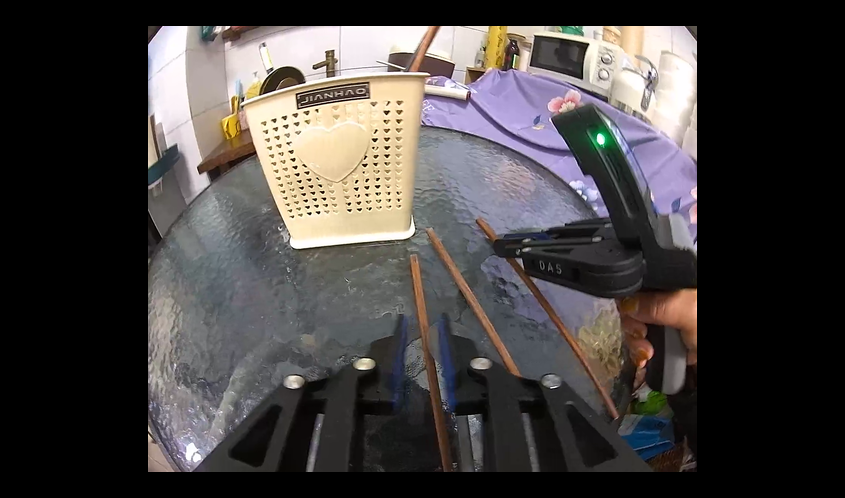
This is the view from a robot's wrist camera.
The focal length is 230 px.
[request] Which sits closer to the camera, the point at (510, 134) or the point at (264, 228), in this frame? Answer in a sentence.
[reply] It looks like the point at (264, 228) is nearer.
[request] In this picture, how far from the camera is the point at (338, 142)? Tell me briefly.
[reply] Maybe 6.0 inches.
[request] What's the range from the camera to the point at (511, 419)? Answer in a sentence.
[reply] I'd estimate 1.9 inches.
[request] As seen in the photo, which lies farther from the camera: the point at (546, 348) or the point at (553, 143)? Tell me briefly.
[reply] The point at (553, 143).
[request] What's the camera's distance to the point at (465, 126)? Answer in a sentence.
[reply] It's about 28.4 inches away.
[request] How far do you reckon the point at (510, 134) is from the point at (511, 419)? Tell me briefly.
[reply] Somewhere around 32.1 inches.
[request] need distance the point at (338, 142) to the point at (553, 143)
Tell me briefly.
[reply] Roughly 28.2 inches in a straight line.
